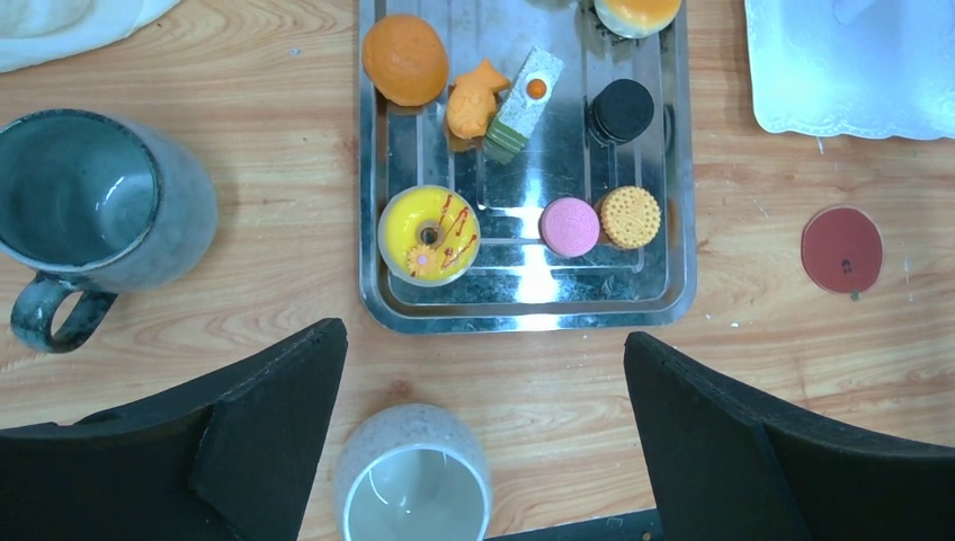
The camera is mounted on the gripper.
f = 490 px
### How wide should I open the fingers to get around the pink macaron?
Around 4.6 cm.

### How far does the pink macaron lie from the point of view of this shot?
Around 36.6 cm.

